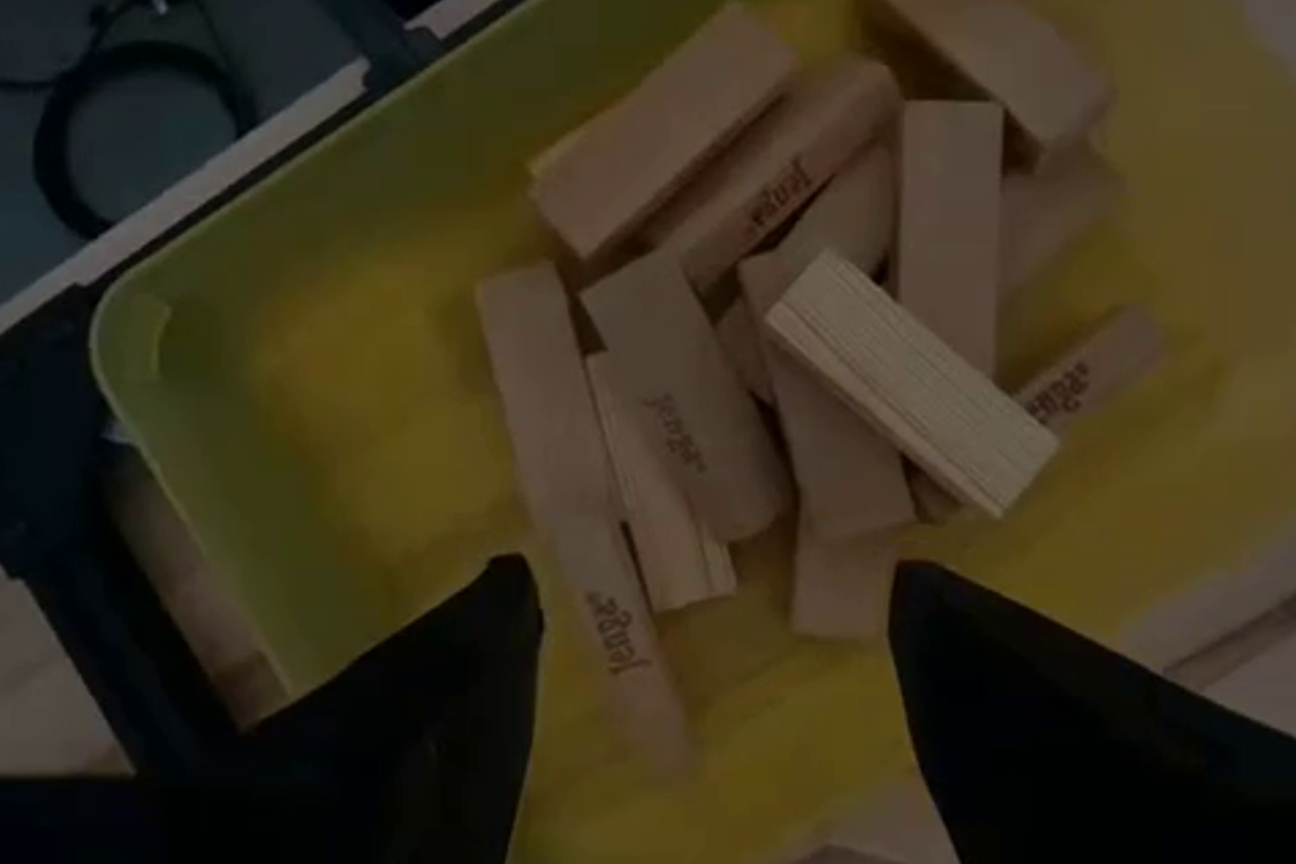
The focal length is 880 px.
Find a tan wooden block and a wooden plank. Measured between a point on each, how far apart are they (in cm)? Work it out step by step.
Tan wooden block: at (794, 148), depth ≈ 22.5 cm
Wooden plank: at (680, 552), depth ≈ 23.4 cm
Difference across the image ≈ 10.9 cm
Depth difference = 23.4 - 22.5 = 0.9 cm
Total distance = √(difference across the image² + depth difference²) = √(10.9² + 0.9²) = 10.9 cm
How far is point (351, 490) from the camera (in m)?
0.259
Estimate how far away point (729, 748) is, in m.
0.248
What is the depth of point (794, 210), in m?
0.235
